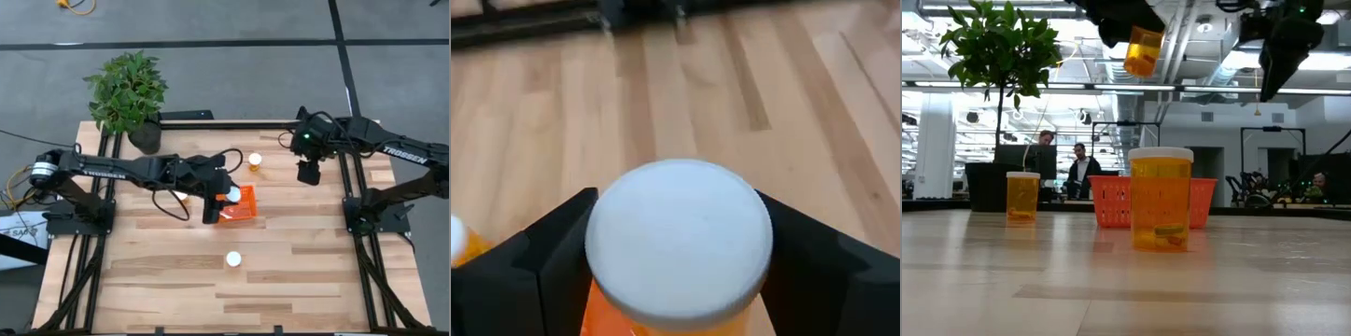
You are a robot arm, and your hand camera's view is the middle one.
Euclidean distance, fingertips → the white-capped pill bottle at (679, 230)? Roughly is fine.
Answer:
1 in
